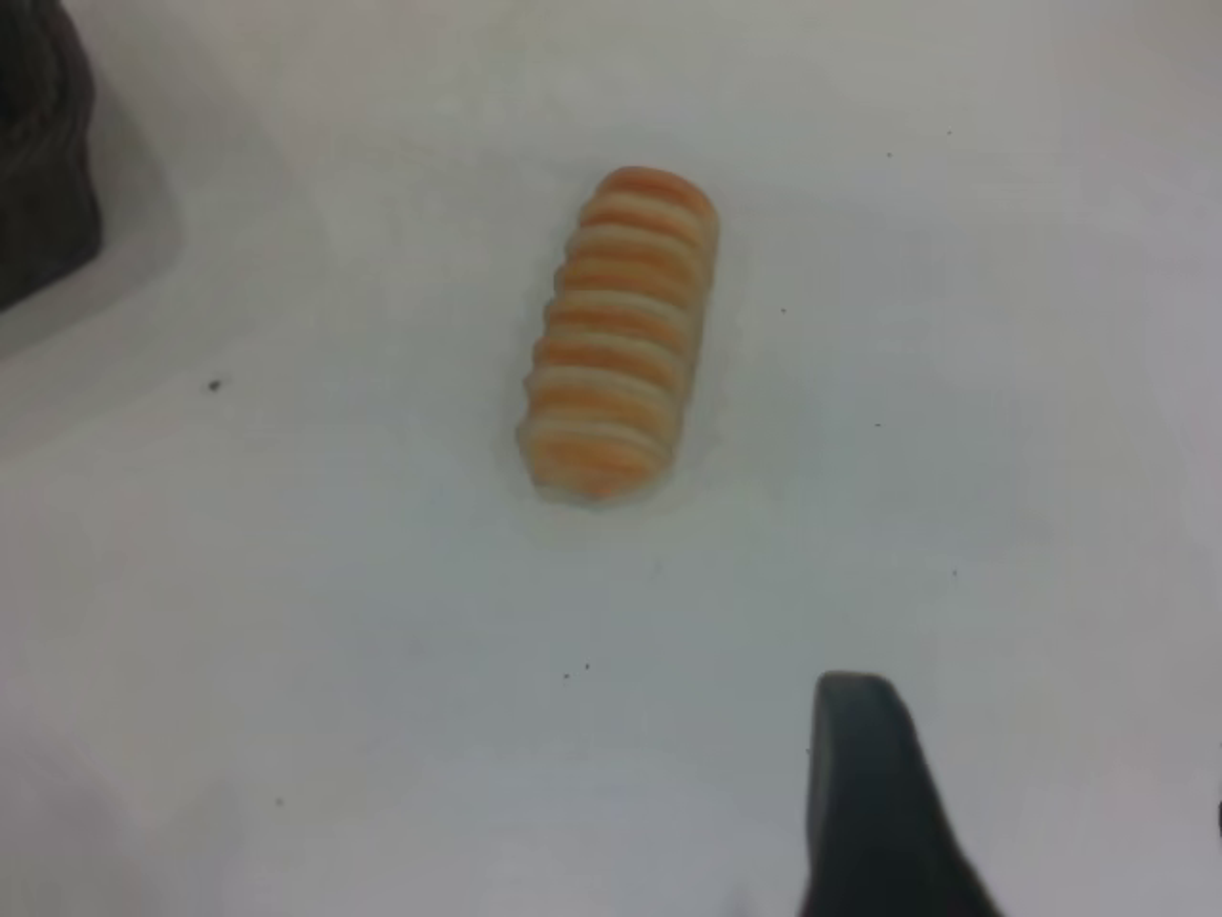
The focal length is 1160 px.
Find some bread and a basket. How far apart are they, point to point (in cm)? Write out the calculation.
Bread: at (608, 383), depth ~ 43.9 cm
Basket: at (48, 205), depth ~ 46.4 cm
Offset across the image ~ 23.2 cm
Depth offset = 46.4 - 43.9 = 2.5 cm
Straight-line distance = sqrt(offset across the image**2 + depth offset**2) = sqrt(23.2**2 + 2.5**2) = 23.3 cm
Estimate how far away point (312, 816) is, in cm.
41.9
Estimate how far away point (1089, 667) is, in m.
0.444
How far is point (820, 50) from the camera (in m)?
0.564
